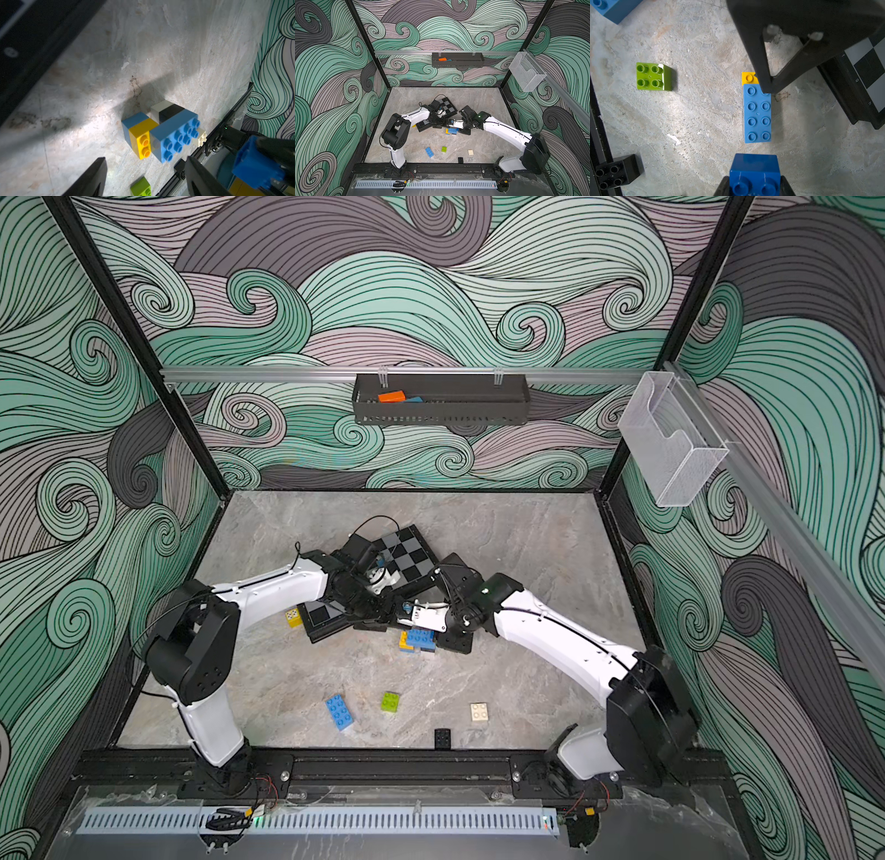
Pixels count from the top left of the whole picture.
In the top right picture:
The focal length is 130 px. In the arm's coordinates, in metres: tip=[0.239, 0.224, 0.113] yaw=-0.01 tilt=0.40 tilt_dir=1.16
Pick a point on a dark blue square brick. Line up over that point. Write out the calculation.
Dark blue square brick: at (754, 186)
Going straight down, the gripper lands at: (753, 182)
Error right in the picture: about -0.002 m
Error up in the picture: about 0.009 m, after correcting for the viewing angle (in raw pixels, the point is below the landing spot)
Picture right, in the arm's axes = (cos(yaw), sin(yaw)) = (cos(-0.01), sin(-0.01)) = (1.000, -0.010)
Picture up, in the arm's axes = (-sin(yaw), cos(yaw)) = (0.010, 1.000)
Move = error right * picture right + error up * picture up = -0.002 * (1.000, -0.010) + 0.009 * (0.010, 1.000) = (-0.002, 0.009) m
New position = tip + move = (0.239, 0.224) + (-0.002, 0.009) = (0.237, 0.233) m
Distance to move = sqrt((-0.002)^2 + 0.009^2) = 0.009 m
Already lined up (within 0.02 m)? 0.009 < 0.02, so yes
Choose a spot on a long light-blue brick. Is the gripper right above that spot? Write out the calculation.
Long light-blue brick: at (757, 114)
Going straight down, the gripper lands at: (753, 182)
Error right in the picture: about 0.012 m
Error up in the picture: about 0.042 m
Picture right, in the arm's axes = (cos(yaw), sin(yaw)) = (cos(-0.01), sin(-0.01)) = (1.000, -0.010)
Picture up, in the arm's axes = (-sin(yaw), cos(yaw)) = (0.010, 1.000)
Move = error right * picture right + error up * picture up = 0.012 * (1.000, -0.010) + 0.042 * (0.010, 1.000) = (0.012, 0.042) m
New position = tip + move = (0.239, 0.224) + (0.012, 0.042) = (0.251, 0.266) m
Distance to move = sqrt(0.012^2 + 0.042^2) = 0.044 m
Lined up (within 0.02 m)? 0.044 >= 0.02, so no
